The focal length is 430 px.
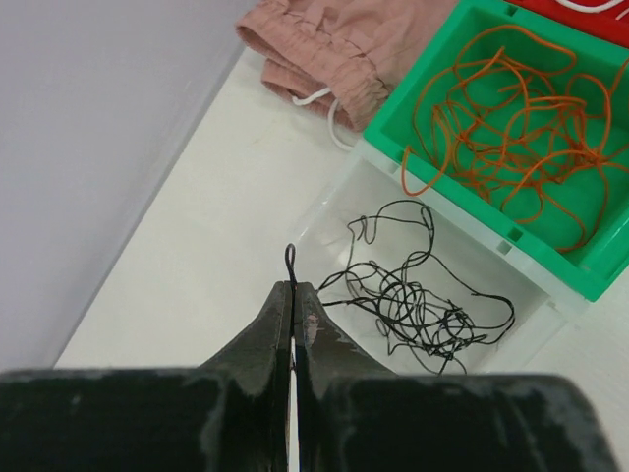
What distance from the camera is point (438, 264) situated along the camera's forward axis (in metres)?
0.341

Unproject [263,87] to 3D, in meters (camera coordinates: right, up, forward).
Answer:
(-0.055, 0.161, 0.457)

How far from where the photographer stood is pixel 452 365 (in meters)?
0.322

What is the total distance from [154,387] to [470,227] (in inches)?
10.10

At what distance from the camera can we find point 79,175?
451mm

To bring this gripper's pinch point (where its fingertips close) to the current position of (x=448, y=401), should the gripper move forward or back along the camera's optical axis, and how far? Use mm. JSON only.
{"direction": "back", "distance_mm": 117}

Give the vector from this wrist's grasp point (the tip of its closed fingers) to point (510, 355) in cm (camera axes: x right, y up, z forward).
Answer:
(13.4, -5.9, 13.0)

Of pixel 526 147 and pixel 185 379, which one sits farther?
pixel 526 147

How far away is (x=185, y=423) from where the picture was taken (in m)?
0.031

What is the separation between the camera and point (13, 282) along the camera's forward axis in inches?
18.48

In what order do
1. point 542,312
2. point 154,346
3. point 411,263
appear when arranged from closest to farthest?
point 542,312 → point 411,263 → point 154,346

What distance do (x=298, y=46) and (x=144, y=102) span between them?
0.609ft

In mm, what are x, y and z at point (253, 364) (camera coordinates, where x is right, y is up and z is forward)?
(-12, -24, 79)

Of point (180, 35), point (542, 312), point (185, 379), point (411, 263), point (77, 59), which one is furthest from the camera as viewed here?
point (180, 35)

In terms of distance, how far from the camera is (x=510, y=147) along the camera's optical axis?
0.320 metres

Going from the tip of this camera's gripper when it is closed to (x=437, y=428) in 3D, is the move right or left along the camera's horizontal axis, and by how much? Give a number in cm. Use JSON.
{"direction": "right", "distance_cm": 1.6}

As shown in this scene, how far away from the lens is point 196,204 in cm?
48.4

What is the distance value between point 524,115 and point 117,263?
1.579ft

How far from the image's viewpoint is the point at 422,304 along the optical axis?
0.341 metres

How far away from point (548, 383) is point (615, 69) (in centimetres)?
27.5

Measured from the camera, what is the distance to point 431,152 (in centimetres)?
33.6

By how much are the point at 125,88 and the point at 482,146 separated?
0.350m

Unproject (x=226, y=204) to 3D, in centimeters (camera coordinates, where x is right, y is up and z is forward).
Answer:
(-9.7, 3.5, 46.2)

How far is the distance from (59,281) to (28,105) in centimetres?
22.8

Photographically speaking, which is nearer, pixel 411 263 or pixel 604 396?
pixel 604 396

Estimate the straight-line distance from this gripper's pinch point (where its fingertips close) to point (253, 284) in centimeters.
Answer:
29.0
